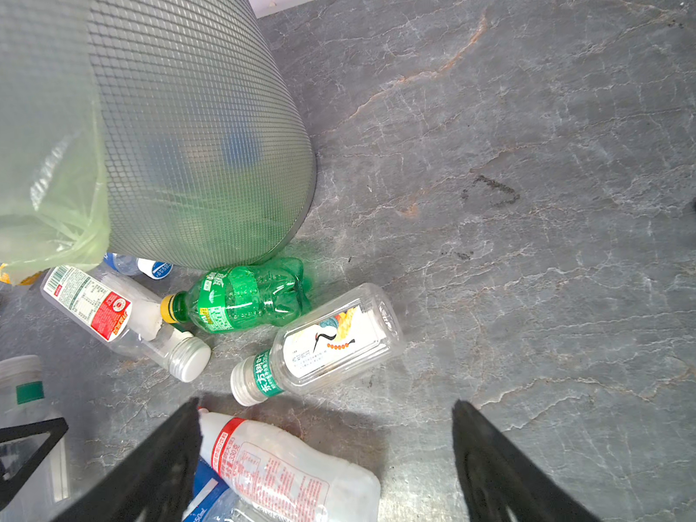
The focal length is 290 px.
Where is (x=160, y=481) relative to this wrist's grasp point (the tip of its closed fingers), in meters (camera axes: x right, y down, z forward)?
(-0.047, 0.006, -0.020)

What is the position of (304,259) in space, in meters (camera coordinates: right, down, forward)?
(-0.049, -0.002, 0.323)

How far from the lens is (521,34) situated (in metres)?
0.320

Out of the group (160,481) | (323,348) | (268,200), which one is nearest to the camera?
(160,481)

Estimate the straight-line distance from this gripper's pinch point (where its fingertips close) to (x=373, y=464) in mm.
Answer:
214

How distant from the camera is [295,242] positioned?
0.329 meters

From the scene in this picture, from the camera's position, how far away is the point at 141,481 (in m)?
0.067

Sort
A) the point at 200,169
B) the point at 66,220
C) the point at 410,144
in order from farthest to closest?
the point at 410,144
the point at 200,169
the point at 66,220

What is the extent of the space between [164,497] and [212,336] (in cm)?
27.4

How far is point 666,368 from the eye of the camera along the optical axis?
24.2cm

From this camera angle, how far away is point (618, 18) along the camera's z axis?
302 millimetres

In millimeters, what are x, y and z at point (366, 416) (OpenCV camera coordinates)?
(16, 134, 279)

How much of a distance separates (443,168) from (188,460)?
30.3cm

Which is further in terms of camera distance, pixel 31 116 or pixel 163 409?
pixel 163 409

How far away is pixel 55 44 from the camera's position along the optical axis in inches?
3.42

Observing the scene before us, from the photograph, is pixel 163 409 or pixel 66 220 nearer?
pixel 66 220

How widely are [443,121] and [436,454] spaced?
29.9 cm

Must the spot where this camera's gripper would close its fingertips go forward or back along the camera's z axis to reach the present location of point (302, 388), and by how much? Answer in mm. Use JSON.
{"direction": "forward", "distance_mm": 146}

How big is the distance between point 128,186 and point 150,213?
0.090 feet

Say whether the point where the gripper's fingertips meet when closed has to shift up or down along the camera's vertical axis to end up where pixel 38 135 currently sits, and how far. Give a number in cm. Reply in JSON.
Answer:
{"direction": "up", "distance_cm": 9.1}

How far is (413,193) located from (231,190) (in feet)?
0.599

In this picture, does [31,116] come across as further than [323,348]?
No

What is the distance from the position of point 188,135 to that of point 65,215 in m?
0.073

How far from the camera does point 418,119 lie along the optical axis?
0.326 m

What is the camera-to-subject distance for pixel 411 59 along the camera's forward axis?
0.343 meters

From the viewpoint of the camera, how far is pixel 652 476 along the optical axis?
232 mm

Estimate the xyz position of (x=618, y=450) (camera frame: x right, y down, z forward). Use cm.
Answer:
(19.9, 13.1, 23.8)
